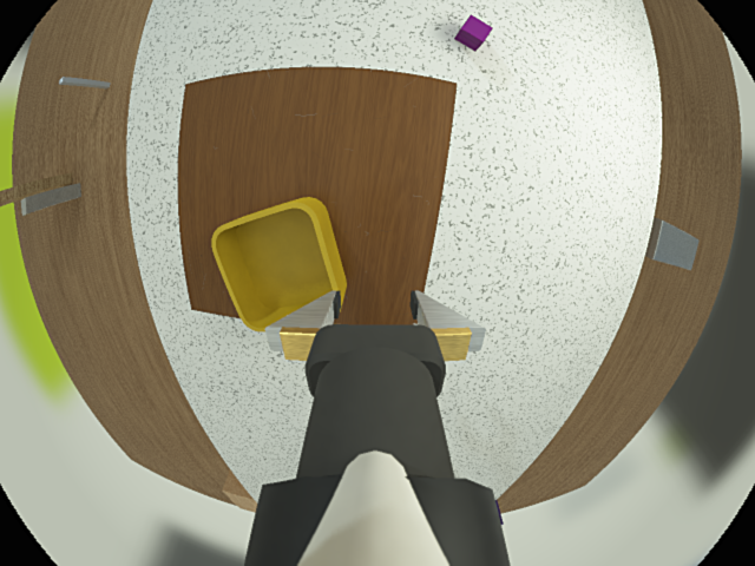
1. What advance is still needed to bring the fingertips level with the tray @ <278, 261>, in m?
0.132
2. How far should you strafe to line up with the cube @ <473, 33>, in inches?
4.0 to the right
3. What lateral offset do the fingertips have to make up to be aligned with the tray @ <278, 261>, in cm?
11.5 to the left
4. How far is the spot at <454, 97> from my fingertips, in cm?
23.3
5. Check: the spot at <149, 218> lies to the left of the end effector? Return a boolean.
True
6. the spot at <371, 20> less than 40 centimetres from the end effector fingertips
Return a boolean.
True
